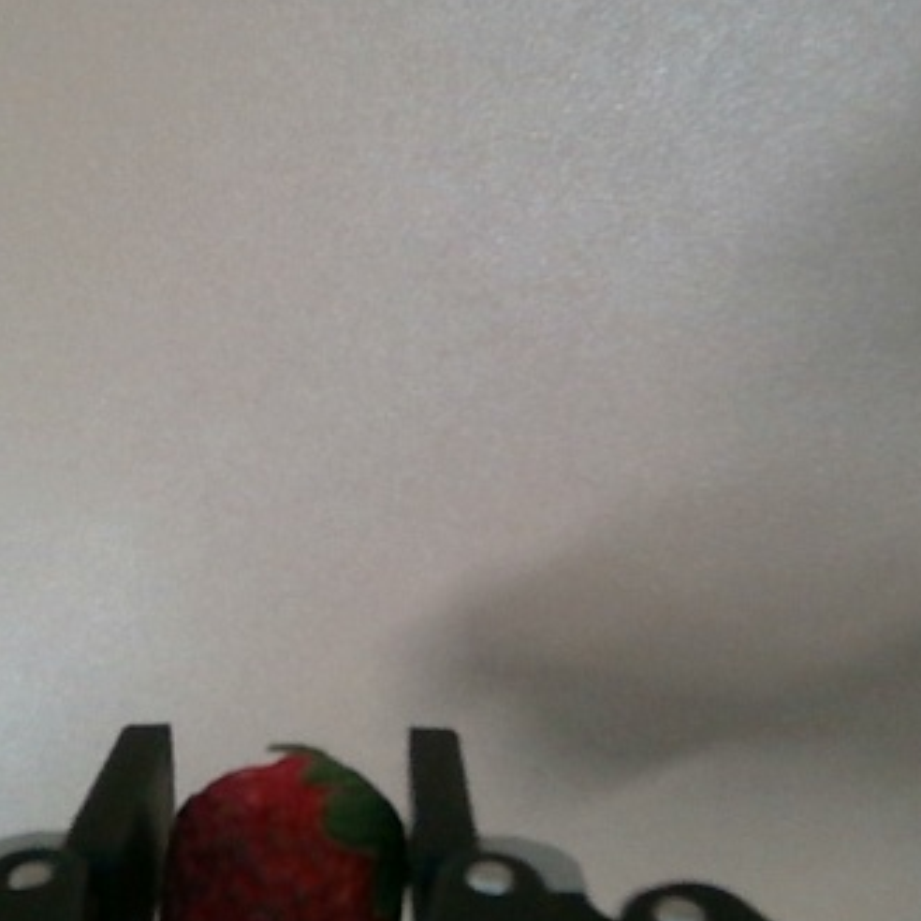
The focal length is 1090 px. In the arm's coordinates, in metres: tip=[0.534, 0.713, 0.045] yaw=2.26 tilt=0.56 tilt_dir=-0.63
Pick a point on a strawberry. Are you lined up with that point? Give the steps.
Strawberry: pixel (285, 869)
Where the gripper would land: (419, 673)
Gap right in the picture ≈ 0.016 m, ignoring height (the point only appears left of the landing spot because of the viewpoint)
Gap up in the picture ≈ 0.008 m, ignoring height (the point only appears below the landing spot because of the viewpoint)
Picture right, in the arm's axes = (cos(yaw), sin(yaw)) = (cos(2.26), sin(2.26)) = (-0.636, 0.772)
Picture up, in the arm's axes = (-sin(yaw), cos(yaw)) = (-0.772, -0.636)
Move = gap right × picture right + gap up × picture up = 0.016 × (-0.636, 0.772) + 0.008 × (-0.772, -0.636) = (-0.016, 0.007) m
Goal = tip + move = (0.534, 0.713) + (-0.016, 0.007) = (0.518, 0.720) m
Length of the move = √((-0.016)² + 0.007²) = 0.017 m
Lined up (within 0.02 m)? 0.017 < 0.02, so yes
